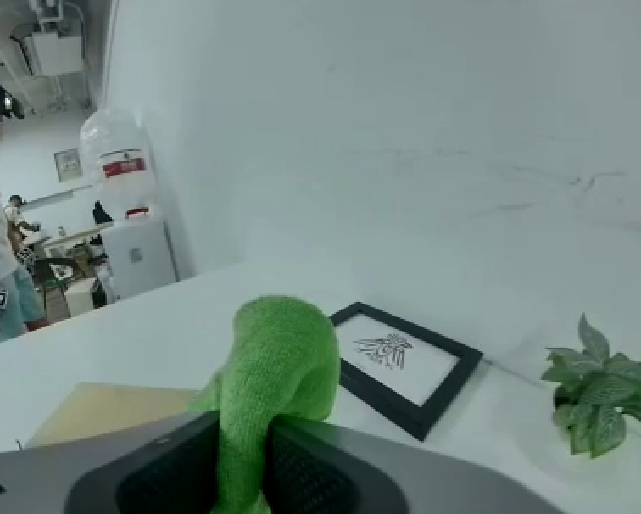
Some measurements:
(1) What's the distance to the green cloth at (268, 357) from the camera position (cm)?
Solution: Roughly 9.5 cm.
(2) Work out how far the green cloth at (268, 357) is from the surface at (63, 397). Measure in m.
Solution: Around 0.261 m, point to point.
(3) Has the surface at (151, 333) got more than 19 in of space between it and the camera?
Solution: nope
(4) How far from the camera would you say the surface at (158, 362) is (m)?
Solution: Roughly 0.227 m from the viewpoint.
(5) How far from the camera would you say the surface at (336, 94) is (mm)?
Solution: Roughly 281 mm from the viewpoint.
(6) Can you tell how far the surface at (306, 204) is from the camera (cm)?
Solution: Around 36.7 cm.
